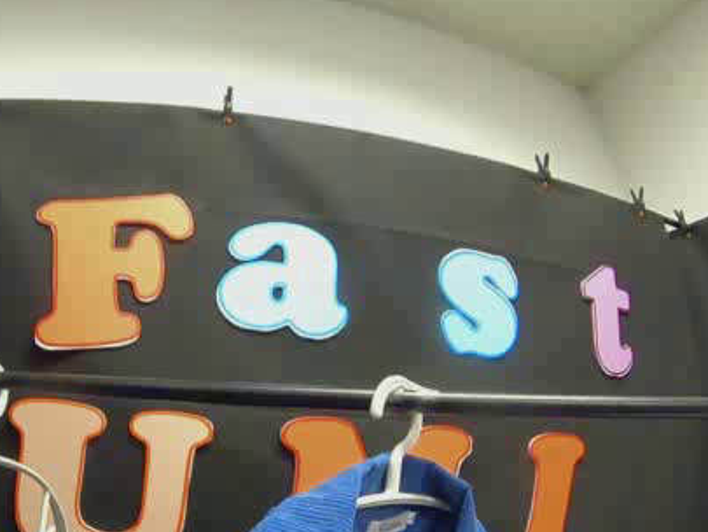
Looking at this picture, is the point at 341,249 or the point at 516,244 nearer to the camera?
the point at 341,249

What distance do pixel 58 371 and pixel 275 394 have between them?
1.789 ft

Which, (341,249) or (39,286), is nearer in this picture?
(39,286)

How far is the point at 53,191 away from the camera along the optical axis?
905 mm

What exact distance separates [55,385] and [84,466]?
415 mm

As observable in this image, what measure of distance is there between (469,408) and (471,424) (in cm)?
59.6

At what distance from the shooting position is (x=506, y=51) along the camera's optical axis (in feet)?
8.294

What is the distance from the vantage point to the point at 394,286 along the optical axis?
1.028 metres

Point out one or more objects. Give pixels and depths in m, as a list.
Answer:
- black rail (397, 401): 0.388 m

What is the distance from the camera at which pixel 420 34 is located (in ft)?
7.570

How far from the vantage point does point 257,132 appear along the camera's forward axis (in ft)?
3.665

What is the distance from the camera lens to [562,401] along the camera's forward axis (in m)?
0.395

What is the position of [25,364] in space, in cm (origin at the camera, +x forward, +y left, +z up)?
(74.4, 50.6, -16.8)

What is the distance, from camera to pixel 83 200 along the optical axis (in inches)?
35.87

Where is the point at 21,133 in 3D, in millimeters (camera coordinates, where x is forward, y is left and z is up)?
(949, 620, 330)

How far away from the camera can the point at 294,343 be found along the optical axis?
0.908m

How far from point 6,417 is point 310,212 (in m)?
0.674

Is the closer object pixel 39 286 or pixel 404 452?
pixel 404 452
